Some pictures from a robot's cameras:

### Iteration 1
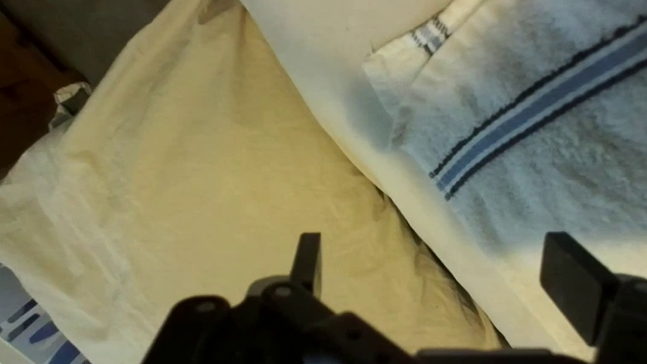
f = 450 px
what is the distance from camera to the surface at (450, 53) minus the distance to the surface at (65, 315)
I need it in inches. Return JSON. {"value_in": -11.2}

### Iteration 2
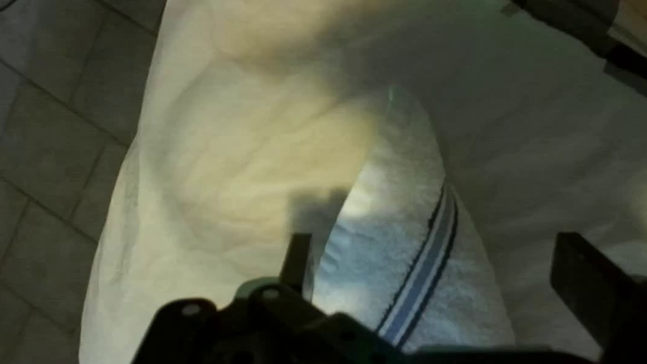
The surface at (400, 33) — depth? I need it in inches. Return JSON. {"value_in": 8.7}
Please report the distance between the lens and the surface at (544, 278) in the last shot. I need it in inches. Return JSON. {"value_in": 8.3}
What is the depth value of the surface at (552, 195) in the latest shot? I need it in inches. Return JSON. {"value_in": 8.1}
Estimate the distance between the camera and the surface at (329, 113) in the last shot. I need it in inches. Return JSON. {"value_in": 8.9}
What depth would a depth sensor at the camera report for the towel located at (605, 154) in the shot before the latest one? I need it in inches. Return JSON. {"value_in": 6.7}
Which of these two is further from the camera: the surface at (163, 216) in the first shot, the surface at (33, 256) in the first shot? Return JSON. {"value": "surface at (33, 256) in the first shot"}
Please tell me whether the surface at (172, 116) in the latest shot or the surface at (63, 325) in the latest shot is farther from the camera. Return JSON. {"value": "surface at (63, 325) in the latest shot"}
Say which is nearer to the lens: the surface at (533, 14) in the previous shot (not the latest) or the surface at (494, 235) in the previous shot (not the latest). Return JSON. {"value": "surface at (533, 14) in the previous shot (not the latest)"}
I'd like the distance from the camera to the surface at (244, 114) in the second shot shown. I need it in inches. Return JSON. {"value_in": 9.2}
